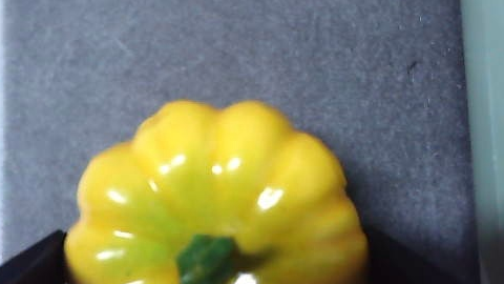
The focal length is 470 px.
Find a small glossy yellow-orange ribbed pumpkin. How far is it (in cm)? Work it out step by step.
Position in the image: (215, 238)
Endpoints: (66, 242), (365, 242)
Size in the image = 365 - 66 = 299 px
Actual size: about 6.6 cm
Depth = focal length * actual size / size in the image = 470 * 6.6 / 299 = 10.4 cm
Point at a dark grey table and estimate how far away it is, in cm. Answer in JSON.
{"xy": [215, 7], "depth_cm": 16.5}
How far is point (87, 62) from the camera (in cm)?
16.5
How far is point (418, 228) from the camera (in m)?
0.16
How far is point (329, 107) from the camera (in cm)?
16.1
